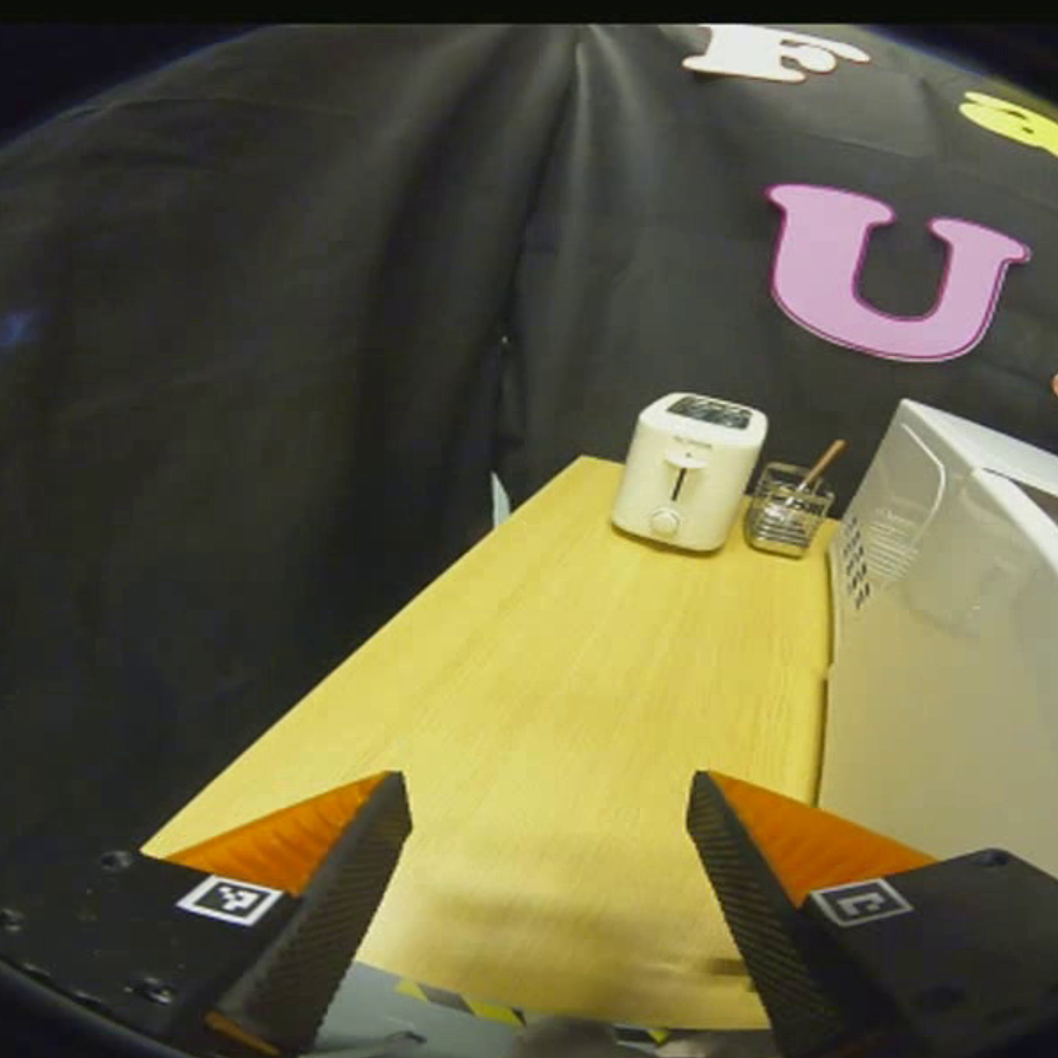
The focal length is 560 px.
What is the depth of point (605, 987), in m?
0.206
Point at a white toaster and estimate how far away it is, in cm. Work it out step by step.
Position in the image: (688, 470)
Edges: (627, 456), (745, 487)
Size in the image = sqrt((745 - 627)**2 + (487 - 456)**2) = 122 px
Physical size ~ 11.9 cm
Distance from the camera = focal length * physical size / size in the image = 560 * 11.9 / 122 = 54.6 cm
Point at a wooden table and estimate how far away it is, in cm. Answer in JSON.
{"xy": [555, 709], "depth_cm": 36.8}
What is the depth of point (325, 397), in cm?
47.6
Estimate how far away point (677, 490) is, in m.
0.525
